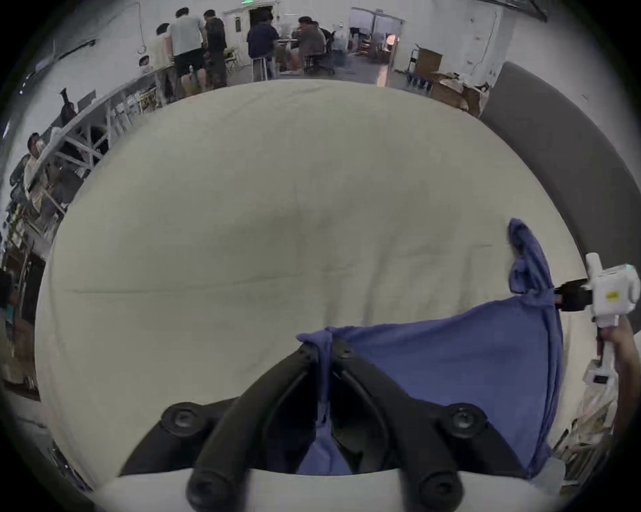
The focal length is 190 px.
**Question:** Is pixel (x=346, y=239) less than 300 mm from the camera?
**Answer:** Yes

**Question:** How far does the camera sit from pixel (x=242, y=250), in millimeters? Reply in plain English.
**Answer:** Its depth is about 218 mm.

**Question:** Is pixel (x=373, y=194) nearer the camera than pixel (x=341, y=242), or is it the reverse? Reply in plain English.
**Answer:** I'd say pixel (x=341, y=242).

